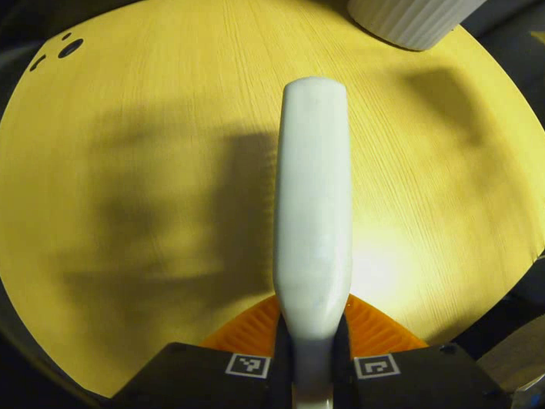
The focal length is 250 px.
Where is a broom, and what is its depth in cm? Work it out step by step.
Pixel: (313, 209)
Endpoints: (273, 266), (352, 266)
Apparent size = 352 - 273 = 79 px
Real size: about 3.3 cm
Depth = focal length * real size / apparent size = 250 * 3.3 / 79 = 10.4 cm
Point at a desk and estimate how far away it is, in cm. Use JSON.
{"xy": [124, 172], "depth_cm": 17.8}
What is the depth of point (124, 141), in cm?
18.5
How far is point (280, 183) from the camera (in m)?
0.109
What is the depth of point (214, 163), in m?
0.203
